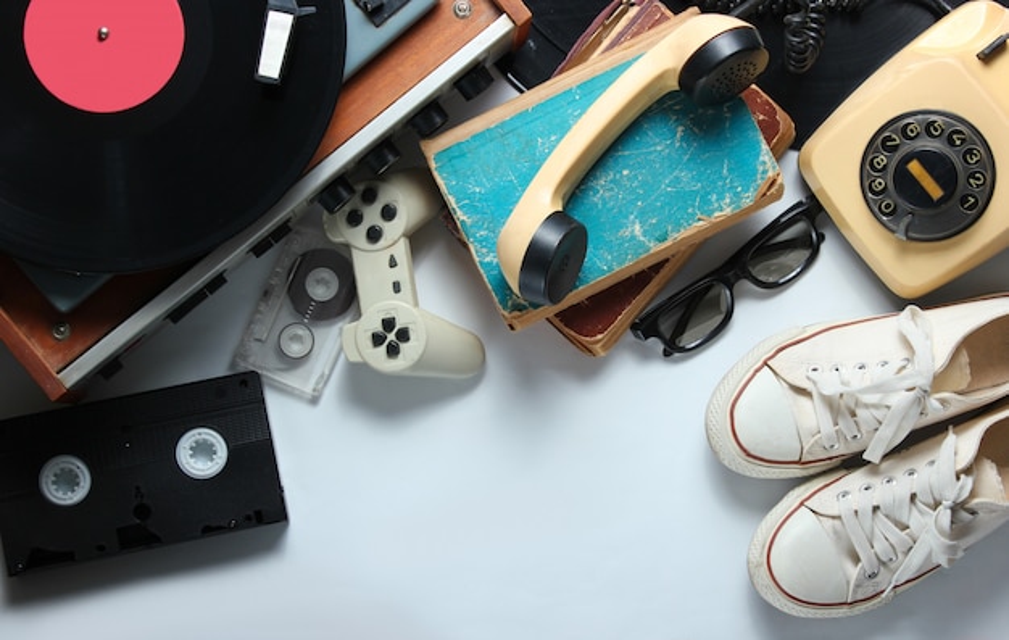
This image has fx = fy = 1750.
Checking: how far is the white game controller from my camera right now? Close to 1139 mm.
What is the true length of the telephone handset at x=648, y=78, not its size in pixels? It's about 209 mm long.
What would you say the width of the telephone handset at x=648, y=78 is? Approximately 64 mm.
